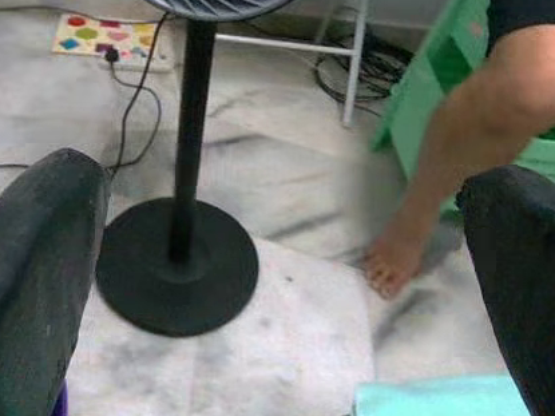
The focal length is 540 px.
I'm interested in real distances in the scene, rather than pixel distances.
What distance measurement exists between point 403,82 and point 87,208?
116.6 centimetres

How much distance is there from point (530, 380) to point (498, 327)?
0.011 metres

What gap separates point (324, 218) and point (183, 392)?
1.492 ft

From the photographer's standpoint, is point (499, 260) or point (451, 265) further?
point (451, 265)

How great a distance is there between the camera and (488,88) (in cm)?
67.5

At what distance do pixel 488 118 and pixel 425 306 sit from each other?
45.9 cm

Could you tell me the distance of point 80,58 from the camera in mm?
1297

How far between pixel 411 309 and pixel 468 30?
0.517 m

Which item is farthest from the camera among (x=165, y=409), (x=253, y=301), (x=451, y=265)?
(x=451, y=265)

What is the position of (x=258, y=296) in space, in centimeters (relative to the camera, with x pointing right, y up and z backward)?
(-3.6, -15.3, -96.7)

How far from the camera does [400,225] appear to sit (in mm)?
984

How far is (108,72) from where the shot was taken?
1281 millimetres

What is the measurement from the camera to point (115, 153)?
111.6 centimetres

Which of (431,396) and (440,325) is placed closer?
(431,396)

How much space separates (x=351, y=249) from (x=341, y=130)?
35.8cm

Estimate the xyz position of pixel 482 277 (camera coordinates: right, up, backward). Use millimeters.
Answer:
(36, -12, -100)

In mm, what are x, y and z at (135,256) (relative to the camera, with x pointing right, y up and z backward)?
(-249, -83, -935)

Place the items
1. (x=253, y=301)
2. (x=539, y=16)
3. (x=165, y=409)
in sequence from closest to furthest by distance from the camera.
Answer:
1. (x=539, y=16)
2. (x=165, y=409)
3. (x=253, y=301)

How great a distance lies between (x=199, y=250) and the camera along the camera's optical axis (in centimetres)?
97.4

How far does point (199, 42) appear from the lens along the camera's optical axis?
0.650 meters

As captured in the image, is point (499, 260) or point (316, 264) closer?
point (499, 260)

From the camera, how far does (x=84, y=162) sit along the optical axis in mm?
89

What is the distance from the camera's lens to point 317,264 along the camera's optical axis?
104.4 cm
